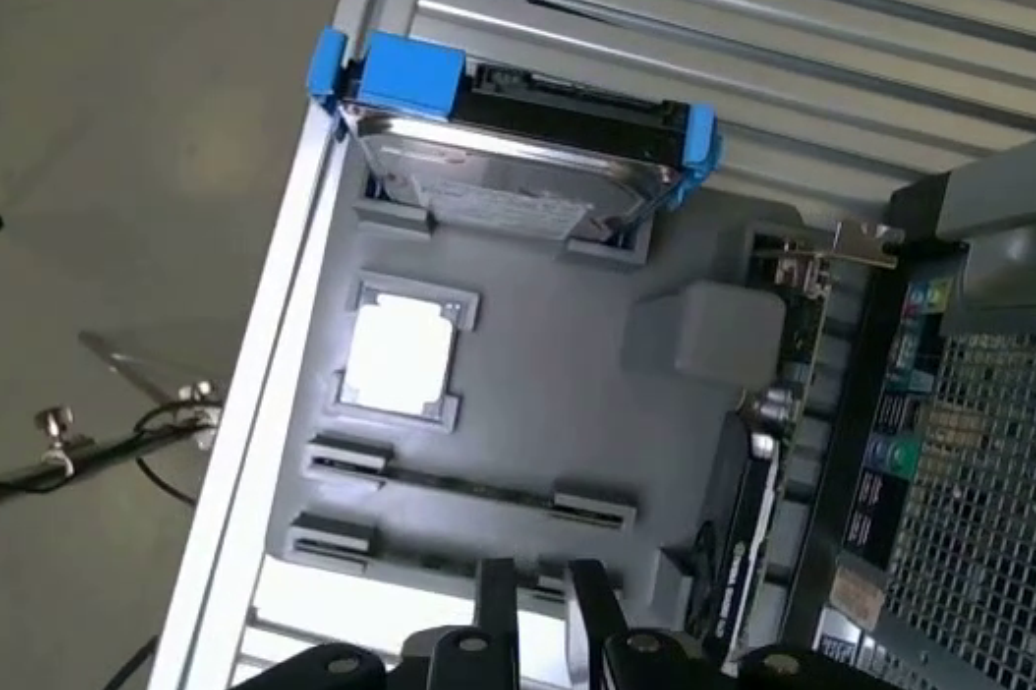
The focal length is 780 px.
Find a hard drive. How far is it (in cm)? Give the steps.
Pixel: (514, 152)
Opposite edges: (338, 111), (687, 190)
Span in the image = √((687 - 338)² + (190 - 111)²) = 358 px
Actual span ≈ 10.5 cm
Depth = focal length × actual span / span in the image = 780 × 10.5 / 358 = 22.9 cm
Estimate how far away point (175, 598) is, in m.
0.359
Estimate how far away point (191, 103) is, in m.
1.250
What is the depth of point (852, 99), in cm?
37.0
